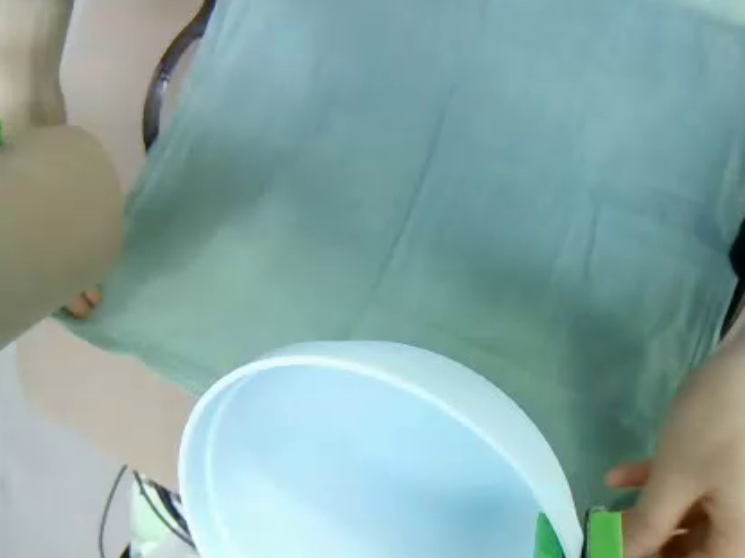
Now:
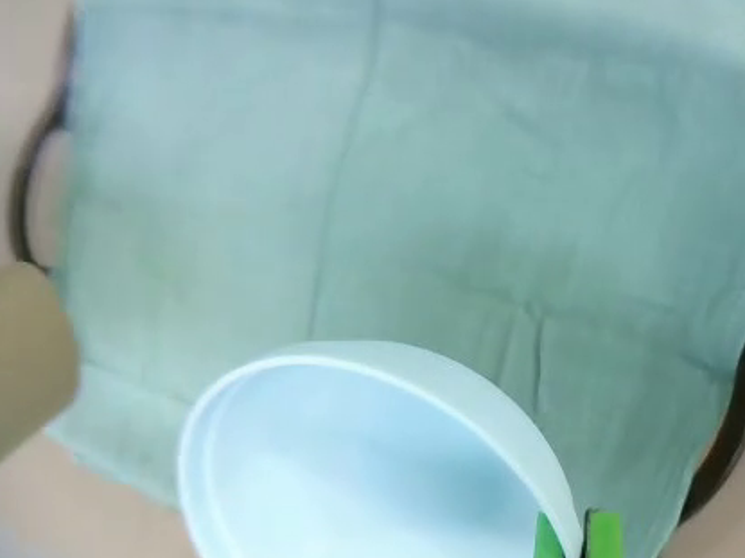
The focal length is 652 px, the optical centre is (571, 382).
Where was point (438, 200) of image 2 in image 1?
[528, 109]
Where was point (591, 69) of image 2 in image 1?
[648, 26]
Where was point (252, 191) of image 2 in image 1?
[375, 95]
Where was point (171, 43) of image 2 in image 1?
out of view
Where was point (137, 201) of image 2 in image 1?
[265, 99]
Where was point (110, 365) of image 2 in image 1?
[211, 236]
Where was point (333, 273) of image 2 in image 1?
[437, 159]
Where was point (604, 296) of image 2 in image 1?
[646, 186]
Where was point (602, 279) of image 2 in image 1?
[646, 173]
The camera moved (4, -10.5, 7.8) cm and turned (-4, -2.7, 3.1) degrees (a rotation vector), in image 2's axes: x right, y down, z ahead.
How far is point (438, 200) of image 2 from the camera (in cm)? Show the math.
In image 1: (528, 109)
Lens distortion: too large to triangulate
Estimated depth ≈ 27.3 cm
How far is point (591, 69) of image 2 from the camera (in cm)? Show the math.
In image 1: (648, 26)
Lens distortion: too large to triangulate
Estimated depth ≈ 24.2 cm
